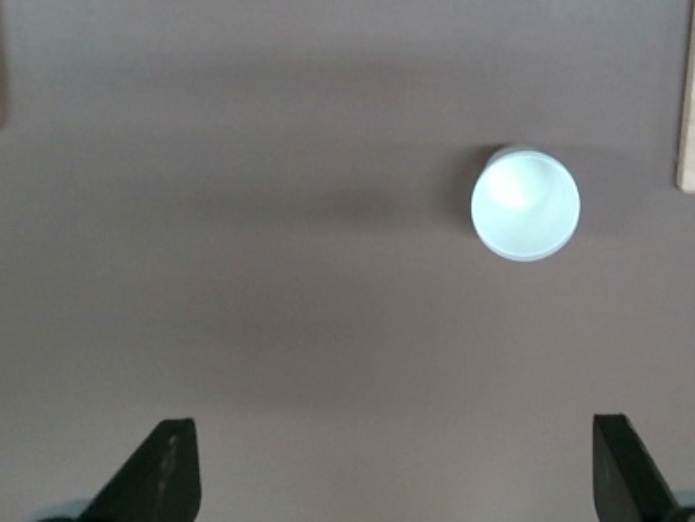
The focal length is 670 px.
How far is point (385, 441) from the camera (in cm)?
61.5
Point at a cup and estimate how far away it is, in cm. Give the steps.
Pixel: (526, 205)
Edge pixels: (508, 259), (543, 153)
Span in the image = √((543 - 508)² + (259 - 153)²) = 112 px
Real span ≈ 8.1 cm
Depth = focal length · real span / span in the image = 670 · 8.1 / 112 = 48.5 cm
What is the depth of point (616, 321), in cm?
57.5
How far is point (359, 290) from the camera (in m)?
0.579
